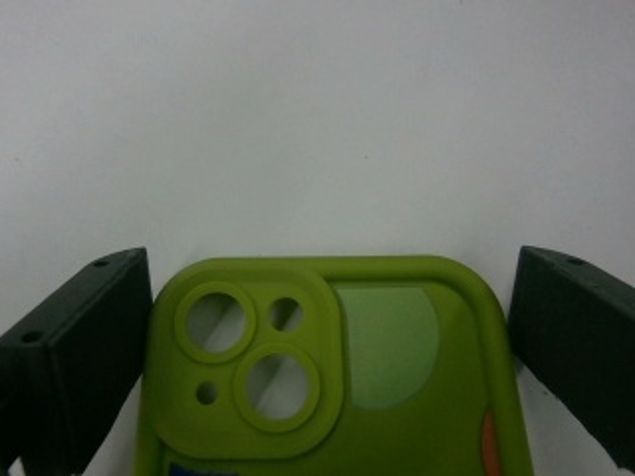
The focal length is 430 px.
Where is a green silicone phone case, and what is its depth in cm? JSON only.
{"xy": [330, 369], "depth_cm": 7.9}
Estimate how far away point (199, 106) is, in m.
0.129
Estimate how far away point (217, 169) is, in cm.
12.0
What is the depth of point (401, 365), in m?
0.080
